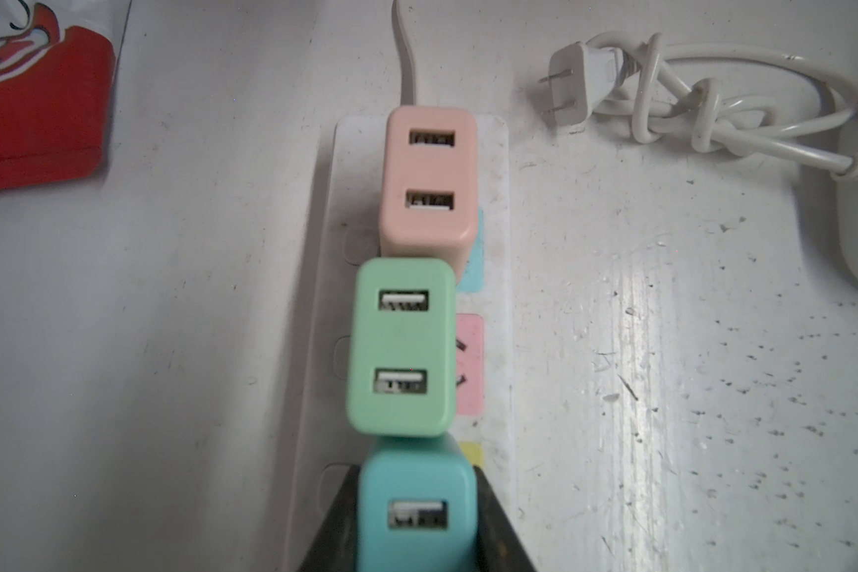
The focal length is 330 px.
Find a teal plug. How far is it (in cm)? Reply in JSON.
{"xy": [418, 521], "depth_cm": 7.2}
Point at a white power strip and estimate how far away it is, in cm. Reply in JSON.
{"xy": [332, 447], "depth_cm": 11.8}
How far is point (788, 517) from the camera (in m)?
0.128
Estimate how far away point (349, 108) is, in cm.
18.9
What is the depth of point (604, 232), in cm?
16.0
